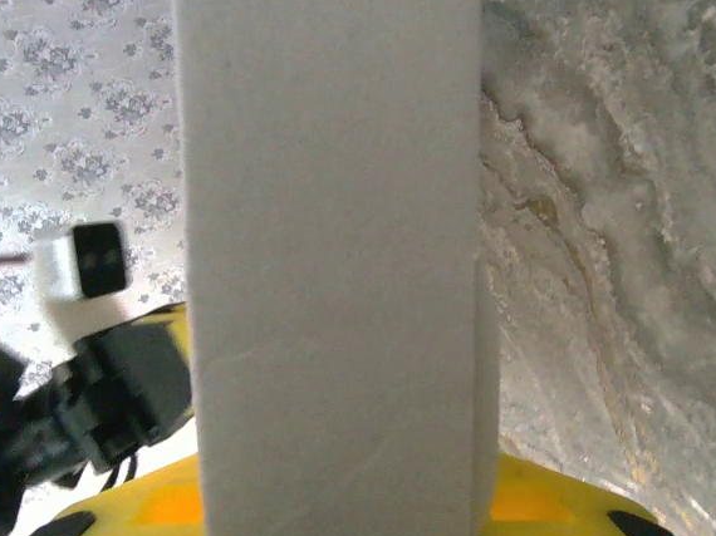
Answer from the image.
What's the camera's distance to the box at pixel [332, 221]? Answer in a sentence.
I'd estimate 5.2 cm.
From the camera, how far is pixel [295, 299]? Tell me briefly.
5.2 cm from the camera.
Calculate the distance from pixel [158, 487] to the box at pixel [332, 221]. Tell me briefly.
Close to 4.9 cm.
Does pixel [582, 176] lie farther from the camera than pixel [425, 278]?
Yes.
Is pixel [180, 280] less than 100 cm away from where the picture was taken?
Yes.
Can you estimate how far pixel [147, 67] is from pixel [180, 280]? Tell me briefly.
Best guess: 25.9 cm.
